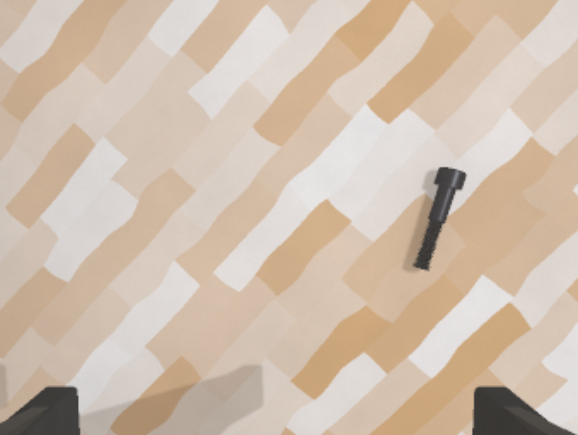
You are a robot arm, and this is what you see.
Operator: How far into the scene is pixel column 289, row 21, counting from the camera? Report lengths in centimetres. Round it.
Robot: I'd estimate 23 cm.
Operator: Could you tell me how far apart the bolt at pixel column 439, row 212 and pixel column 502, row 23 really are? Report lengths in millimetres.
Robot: They're about 88 mm apart.
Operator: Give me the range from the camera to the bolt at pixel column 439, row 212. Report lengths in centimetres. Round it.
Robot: Roughly 22 cm from the viewpoint.
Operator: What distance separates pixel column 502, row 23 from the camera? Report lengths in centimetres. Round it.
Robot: Its depth is about 23 cm.
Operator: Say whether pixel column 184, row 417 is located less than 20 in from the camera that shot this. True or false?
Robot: true
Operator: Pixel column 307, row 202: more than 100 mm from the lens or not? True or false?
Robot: true
